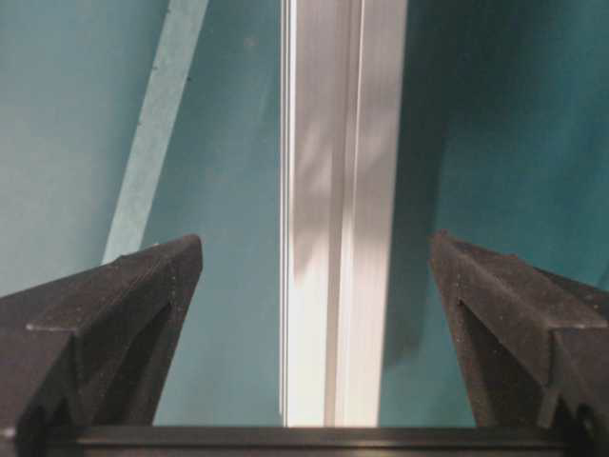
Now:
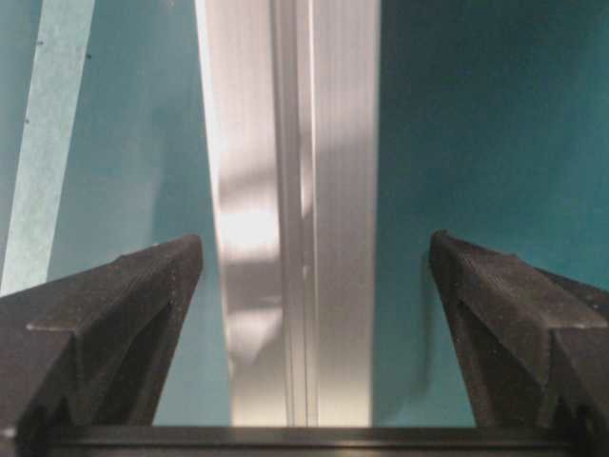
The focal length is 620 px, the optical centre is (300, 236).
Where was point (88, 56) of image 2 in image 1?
[189, 79]
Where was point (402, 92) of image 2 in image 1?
[414, 116]
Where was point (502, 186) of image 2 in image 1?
[485, 190]
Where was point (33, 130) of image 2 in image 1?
[144, 131]
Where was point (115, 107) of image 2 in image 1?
[204, 116]
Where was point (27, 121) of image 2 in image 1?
[139, 123]
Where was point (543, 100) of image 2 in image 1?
[518, 127]
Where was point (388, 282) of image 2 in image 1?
[395, 259]
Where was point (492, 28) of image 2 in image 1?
[481, 73]
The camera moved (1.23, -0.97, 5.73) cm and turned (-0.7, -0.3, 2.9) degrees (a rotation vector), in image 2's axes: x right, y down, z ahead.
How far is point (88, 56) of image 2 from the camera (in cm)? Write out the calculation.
In image 1: (189, 79)
Lens distortion: small
Without the rotation = (189, 79) rotated by (0.7, 0.3, -2.9) degrees = (184, 77)
Parallax in x = 184 − 88 = 96 px
Pixels from centre = 184 − 300 = -116 px
Depth = (focal length × move right − pixels from centre × move ahead) ÷ parallax = (620 × 1.23 − (-116) × 5.73) ÷ 96 = (762.6 − (-664.68)) ÷ 96 = 1427.28 ÷ 96 = 14.9 cm
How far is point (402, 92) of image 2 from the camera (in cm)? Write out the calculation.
In image 1: (414, 116)
Lens distortion: small
Without the rotation = (414, 116) rotated by (0.7, 0.3, -2.9) degrees = (411, 102)
Parallax in y = 102 − 92 = 10 px
Pixels from centre = 102 − 236 = -134 px
Depth = (focal length × move down − pixels from centre × move ahead) ÷ parallax = (620 × (-0.97) − (-134) × 5.73) ÷ 10 = (-601.4 − (-767.82)) ÷ 10 = 166.42 ÷ 10 = 16.6 cm
